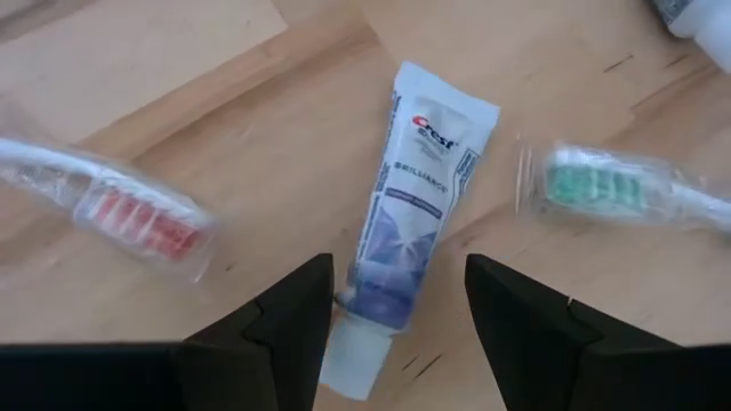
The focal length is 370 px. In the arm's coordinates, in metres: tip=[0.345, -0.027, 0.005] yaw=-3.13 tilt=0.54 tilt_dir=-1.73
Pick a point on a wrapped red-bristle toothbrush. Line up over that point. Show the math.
Wrapped red-bristle toothbrush: at (120, 211)
Where the gripper would land: (402, 273)
Error right in the image ≈ -0.084 m
Error up in the image ≈ 0.018 m
Image right, in the arm's axes = (cos(yaw), sin(yaw)) = (cos(-3.13), sin(-3.13)) = (-1.000, -0.012)
Image up, in the arm's axes = (-sin(yaw), cos(yaw)) = (0.012, -1.000)
Move = error right × image right + error up × image up = -0.084 × (-1.000, -0.012) + 0.018 × (0.012, -1.000) = (0.084, -0.017) m
Goal = tip + move = (0.345, -0.027) + (0.084, -0.017) = (0.429, -0.044) m
Length of the move = √(0.084² + (-0.017)²) = 0.086 m
Lined up to begin with (within 0.02 m)? 0.086 ≥ 0.02, so no
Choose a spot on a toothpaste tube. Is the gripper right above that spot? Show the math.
Toothpaste tube: at (407, 187)
Where the gripper would land: (402, 273)
Error right in the image ≈ 0.000 m
Error up in the image ≈ 0.025 m
Image right, in the arm's axes = (cos(yaw), sin(yaw)) = (cos(-3.13), sin(-3.13)) = (-1.000, -0.012)
Image up, in the arm's axes = (-sin(yaw), cos(yaw)) = (0.012, -1.000)
Move = error right × image right + error up × image up = 0.000 × (-1.000, -0.012) + 0.025 × (0.012, -1.000) = (0.000, -0.025) m
Goal = tip + move = (0.345, -0.027) + (0.000, -0.025) = (0.345, -0.052) m
Length of the move = √(0.000² + (-0.025)²) = 0.025 m
Lined up (within 0.02 m)? 0.025 ≥ 0.02, so no
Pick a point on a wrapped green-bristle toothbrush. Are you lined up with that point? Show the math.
Wrapped green-bristle toothbrush: at (612, 187)
Where the gripper would land: (402, 273)
Error right in the image ≈ 0.065 m
Error up in the image ≈ 0.026 m
Image right, in the arm's axes = (cos(yaw), sin(yaw)) = (cos(-3.13), sin(-3.13)) = (-1.000, -0.012)
Image up, in the arm's axes = (-sin(yaw), cos(yaw)) = (0.012, -1.000)
Move = error right × image right + error up × image up = 0.065 × (-1.000, -0.012) + 0.026 × (0.012, -1.000) = (-0.065, -0.027) m
Goal = tip + move = (0.345, -0.027) + (-0.065, -0.027) = (0.280, -0.054) m
Length of the move = √((-0.065)² + (-0.027)²) = 0.070 m
Lined up (within 0.02 m)? 0.070 ≥ 0.02, so no
